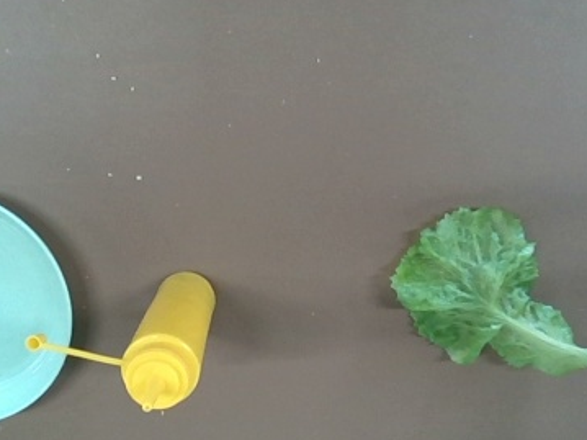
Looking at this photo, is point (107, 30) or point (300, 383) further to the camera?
point (300, 383)

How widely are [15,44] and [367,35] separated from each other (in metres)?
0.26

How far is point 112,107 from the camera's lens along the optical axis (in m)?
0.48

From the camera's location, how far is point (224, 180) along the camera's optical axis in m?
0.49

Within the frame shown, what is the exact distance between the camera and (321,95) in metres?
0.48

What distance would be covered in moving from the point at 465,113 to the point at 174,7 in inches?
9.13

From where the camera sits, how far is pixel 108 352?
0.52m

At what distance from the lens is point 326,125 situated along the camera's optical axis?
48.8cm

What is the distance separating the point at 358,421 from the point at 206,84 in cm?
30.6

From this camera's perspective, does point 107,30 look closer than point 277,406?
Yes

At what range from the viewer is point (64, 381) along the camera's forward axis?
0.52 m

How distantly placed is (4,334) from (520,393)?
436mm

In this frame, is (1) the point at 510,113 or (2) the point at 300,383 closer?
(1) the point at 510,113

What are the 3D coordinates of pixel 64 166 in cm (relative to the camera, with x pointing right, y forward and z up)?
(-17.9, 48.7, 4.2)

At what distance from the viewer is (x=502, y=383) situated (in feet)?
1.76

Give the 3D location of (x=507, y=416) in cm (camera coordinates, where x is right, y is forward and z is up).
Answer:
(18.2, 54.2, -16.8)

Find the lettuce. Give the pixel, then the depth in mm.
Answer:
(478, 290), 496 mm

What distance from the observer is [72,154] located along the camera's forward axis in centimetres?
48.6
